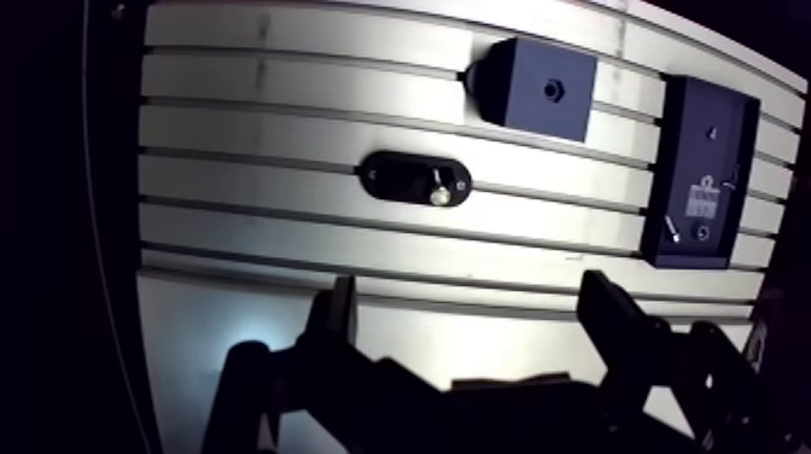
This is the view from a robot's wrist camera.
the black oval holder measured length:
11.3cm.
straight-line distance the bolt at [443, 193] to the slotted table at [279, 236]:
16.6cm.
width (the black oval holder):
4.5cm.
farther of the blue block and the slotted table:
The slotted table.
